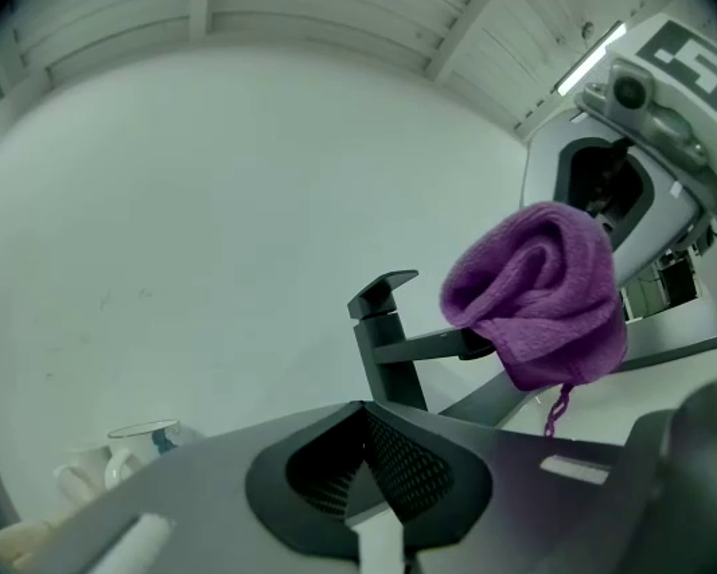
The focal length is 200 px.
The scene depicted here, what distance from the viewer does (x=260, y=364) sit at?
0.212 m

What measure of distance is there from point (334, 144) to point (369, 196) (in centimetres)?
16.6

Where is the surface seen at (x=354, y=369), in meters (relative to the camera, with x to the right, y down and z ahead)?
(-0.005, 0.104, 0.245)

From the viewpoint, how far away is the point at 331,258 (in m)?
0.293

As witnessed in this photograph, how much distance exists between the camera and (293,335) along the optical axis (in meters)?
0.237

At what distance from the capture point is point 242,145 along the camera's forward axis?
32.6 centimetres

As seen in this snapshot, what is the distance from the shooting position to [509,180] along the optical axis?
698mm

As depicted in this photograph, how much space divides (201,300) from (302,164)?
29.2 cm

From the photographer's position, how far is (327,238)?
0.997 ft

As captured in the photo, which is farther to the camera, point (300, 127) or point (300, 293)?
point (300, 127)

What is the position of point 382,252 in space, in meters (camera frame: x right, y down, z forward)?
(0.039, -0.057, 0.328)

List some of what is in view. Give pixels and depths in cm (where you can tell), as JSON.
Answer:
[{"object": "faucet", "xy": [385, 338], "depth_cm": 19.6}, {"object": "cloth", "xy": [538, 295]}]

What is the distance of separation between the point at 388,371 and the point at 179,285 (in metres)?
0.269

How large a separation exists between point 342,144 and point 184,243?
1.221 feet

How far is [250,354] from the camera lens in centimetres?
21.3

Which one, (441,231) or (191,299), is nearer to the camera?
(191,299)

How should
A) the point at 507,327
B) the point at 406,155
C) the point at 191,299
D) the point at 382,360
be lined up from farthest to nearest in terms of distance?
1. the point at 406,155
2. the point at 191,299
3. the point at 382,360
4. the point at 507,327

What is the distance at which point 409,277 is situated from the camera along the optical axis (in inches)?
7.16
